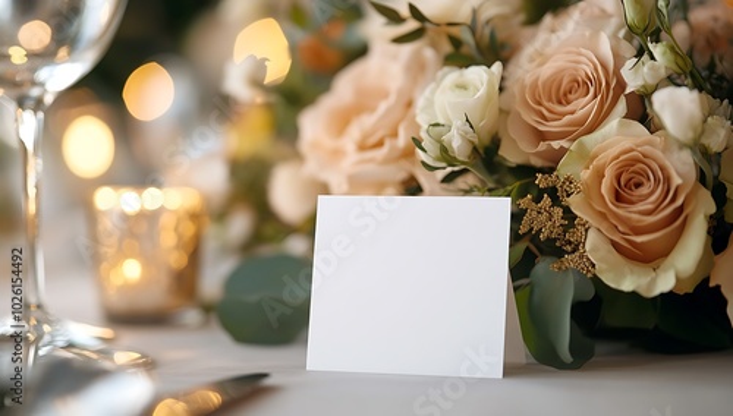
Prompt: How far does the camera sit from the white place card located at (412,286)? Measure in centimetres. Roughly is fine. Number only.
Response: 59

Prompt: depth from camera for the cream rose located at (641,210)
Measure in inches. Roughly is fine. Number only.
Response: 22

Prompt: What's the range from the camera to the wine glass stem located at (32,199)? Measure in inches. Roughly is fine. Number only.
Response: 26

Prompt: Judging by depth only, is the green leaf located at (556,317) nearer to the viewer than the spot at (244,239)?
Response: Yes

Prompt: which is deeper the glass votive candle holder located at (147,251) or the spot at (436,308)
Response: glass votive candle holder located at (147,251)

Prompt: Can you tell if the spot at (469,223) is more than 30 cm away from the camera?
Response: Yes

